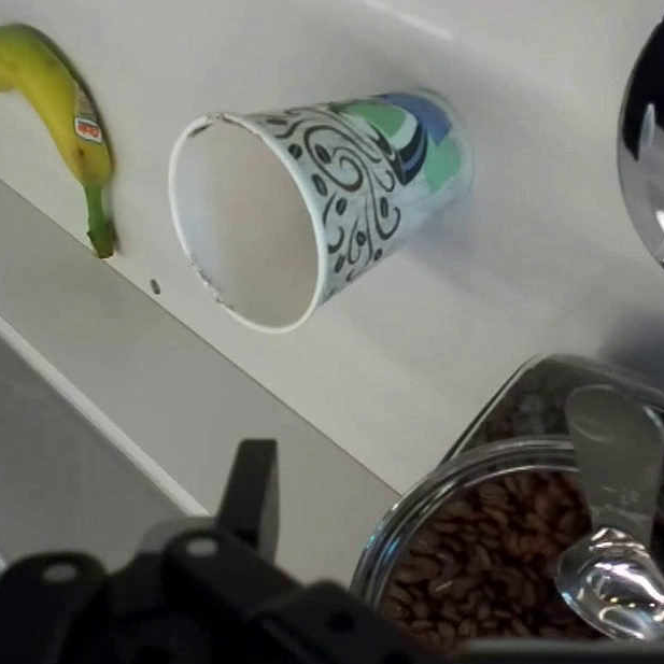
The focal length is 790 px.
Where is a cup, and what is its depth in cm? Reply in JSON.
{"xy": [311, 186], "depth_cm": 28.0}
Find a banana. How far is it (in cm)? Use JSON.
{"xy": [10, 60], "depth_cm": 55.2}
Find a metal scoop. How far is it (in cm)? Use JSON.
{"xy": [617, 590], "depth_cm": 24.0}
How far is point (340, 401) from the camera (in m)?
0.511
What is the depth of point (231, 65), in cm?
44.3
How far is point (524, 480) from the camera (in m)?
0.254
